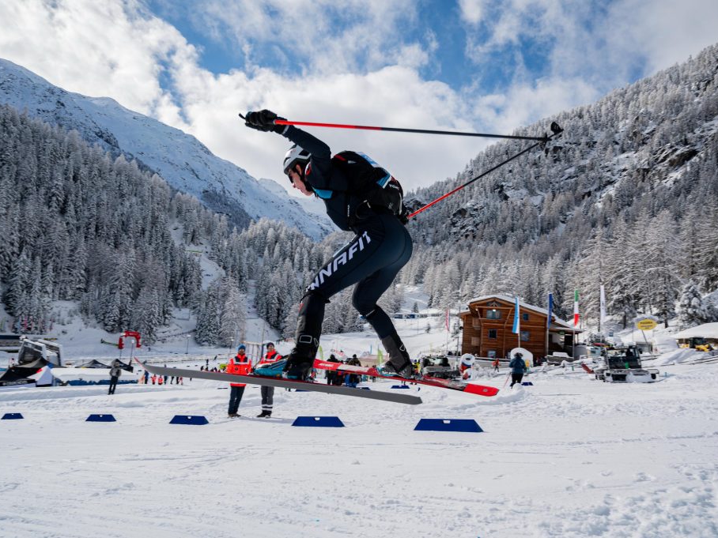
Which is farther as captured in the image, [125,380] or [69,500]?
[125,380]

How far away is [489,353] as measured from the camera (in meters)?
45.0

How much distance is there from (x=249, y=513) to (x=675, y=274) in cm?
6735

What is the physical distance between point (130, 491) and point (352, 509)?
2.33 metres

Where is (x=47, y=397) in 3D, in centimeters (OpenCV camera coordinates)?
(-1106, 457, 1493)

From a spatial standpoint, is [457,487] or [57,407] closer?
[457,487]

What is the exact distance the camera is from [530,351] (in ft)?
143

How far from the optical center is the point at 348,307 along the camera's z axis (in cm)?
7526

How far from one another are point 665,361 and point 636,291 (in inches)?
1168

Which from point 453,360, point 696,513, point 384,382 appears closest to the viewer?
point 696,513

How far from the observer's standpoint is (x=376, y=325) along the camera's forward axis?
4421 mm

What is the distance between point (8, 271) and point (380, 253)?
86.7 metres

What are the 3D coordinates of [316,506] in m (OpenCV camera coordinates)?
(-0.41, 2.33, 4.12)

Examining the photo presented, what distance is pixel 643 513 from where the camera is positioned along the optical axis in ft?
12.7

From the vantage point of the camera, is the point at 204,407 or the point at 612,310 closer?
the point at 204,407

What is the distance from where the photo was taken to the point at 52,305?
2786 inches

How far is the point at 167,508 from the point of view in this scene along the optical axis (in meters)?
3.98

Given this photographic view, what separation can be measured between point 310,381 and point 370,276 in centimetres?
121

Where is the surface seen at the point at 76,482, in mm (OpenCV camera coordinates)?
(-3137, 2371, 4672)

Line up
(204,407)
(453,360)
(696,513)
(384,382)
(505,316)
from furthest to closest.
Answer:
(505,316) → (453,360) → (384,382) → (204,407) → (696,513)

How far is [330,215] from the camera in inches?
160

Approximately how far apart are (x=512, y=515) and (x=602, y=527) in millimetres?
730

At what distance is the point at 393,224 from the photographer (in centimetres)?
389
